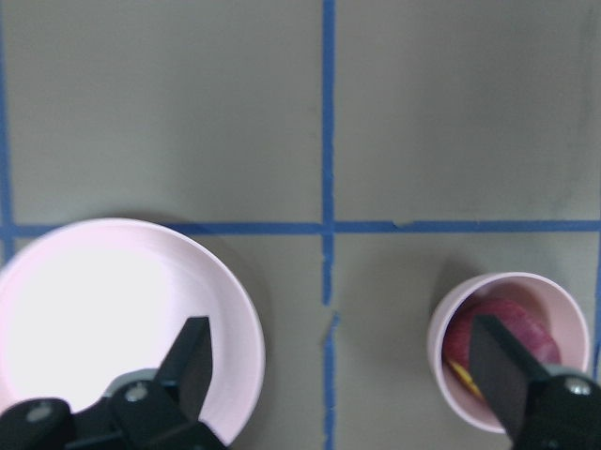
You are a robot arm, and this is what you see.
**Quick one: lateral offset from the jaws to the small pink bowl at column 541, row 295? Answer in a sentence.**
Measured left/right from the fingertips, the small pink bowl at column 541, row 295 sits 16.7 centimeters right.

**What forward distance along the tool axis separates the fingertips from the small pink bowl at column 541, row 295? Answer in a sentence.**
Looking down the gripper's axis, the fingertips are behind the small pink bowl at column 541, row 295 by 18.1 centimeters.

